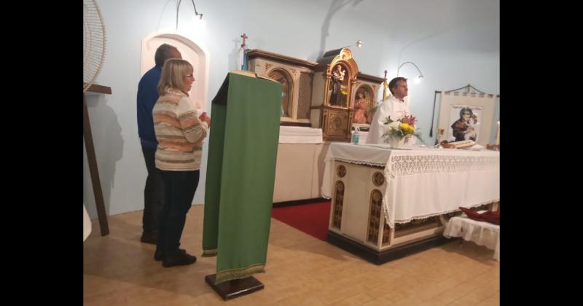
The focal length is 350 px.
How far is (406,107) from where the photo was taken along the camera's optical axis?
186 inches

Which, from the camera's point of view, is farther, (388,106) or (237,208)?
(388,106)

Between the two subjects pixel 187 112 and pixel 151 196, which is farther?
pixel 151 196

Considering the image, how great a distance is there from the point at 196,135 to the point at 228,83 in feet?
1.80

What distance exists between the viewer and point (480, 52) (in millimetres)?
8766

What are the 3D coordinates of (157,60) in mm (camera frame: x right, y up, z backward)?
(-1267, 869, -3256)

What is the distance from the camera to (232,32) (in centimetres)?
501

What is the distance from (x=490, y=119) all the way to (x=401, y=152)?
7.37 meters

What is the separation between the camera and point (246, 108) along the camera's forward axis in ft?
7.29

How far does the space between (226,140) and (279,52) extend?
12.4ft

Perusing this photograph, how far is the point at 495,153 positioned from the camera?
14.2 ft

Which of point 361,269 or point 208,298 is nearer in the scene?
point 208,298

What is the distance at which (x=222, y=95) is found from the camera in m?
2.38

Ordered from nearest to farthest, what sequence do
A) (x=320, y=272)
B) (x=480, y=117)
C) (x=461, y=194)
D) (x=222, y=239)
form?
1. (x=222, y=239)
2. (x=320, y=272)
3. (x=461, y=194)
4. (x=480, y=117)

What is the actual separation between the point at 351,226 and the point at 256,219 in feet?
4.78

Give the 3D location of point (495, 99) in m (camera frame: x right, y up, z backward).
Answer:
(5.37, 1.41, -9.08)

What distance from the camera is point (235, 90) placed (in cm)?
216

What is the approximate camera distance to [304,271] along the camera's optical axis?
2936 mm

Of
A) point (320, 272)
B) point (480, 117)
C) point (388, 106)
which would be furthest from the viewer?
point (480, 117)

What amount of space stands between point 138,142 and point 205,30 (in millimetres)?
1759

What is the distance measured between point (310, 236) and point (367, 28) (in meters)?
4.83

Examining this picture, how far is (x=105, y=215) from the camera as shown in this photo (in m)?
3.45

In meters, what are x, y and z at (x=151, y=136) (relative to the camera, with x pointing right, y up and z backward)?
(-1.28, 0.15, -3.15)
